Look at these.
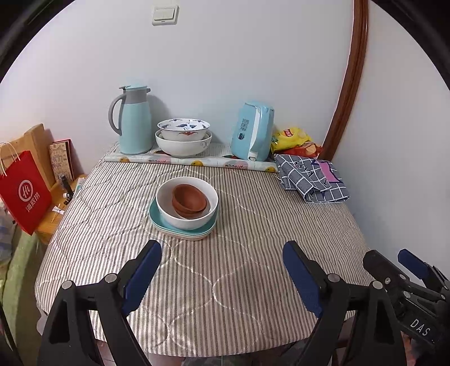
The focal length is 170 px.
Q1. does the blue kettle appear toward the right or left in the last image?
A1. left

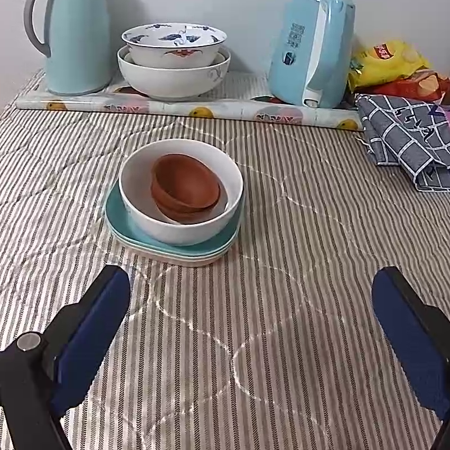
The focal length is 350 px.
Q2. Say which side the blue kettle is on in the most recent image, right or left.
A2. left

